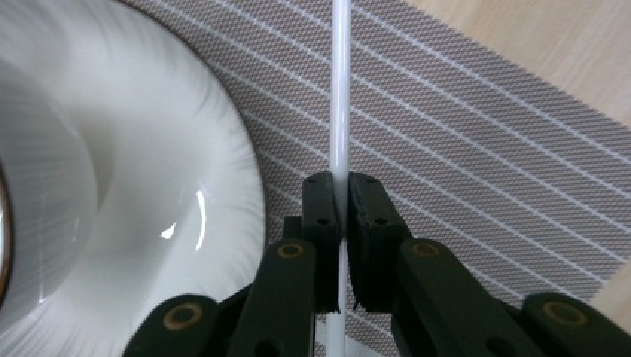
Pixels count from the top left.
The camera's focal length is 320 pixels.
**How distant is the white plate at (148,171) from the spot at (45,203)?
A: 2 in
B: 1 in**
A

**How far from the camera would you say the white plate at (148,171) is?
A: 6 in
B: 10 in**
A

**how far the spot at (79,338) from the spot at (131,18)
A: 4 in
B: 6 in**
B

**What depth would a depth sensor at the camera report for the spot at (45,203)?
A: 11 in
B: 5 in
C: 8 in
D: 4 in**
D

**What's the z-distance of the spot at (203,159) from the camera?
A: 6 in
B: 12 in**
A

